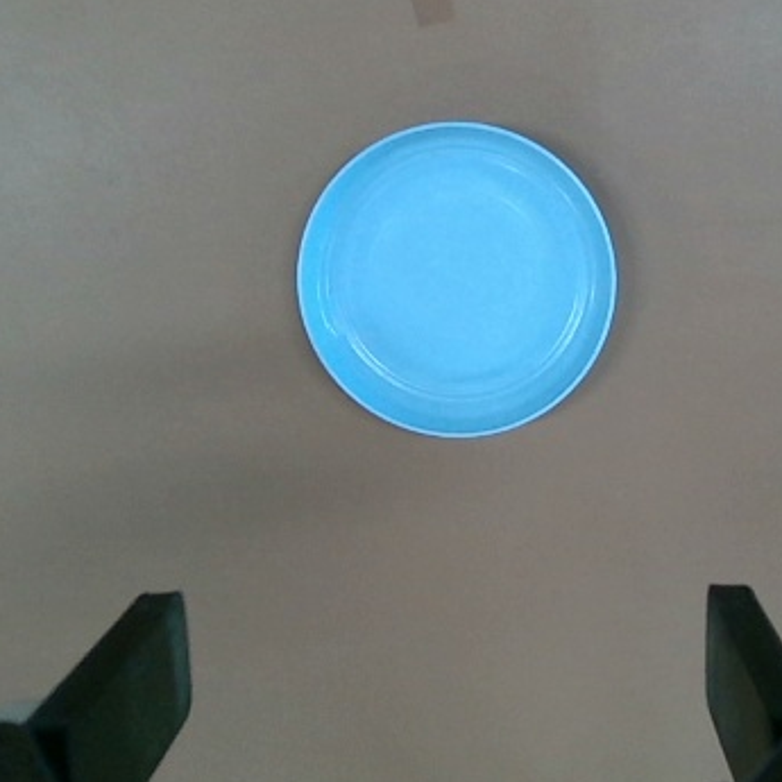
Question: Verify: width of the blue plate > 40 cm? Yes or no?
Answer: no

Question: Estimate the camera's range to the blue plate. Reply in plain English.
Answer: Seen from the camera, the blue plate lies at a depth of 56.1 cm.

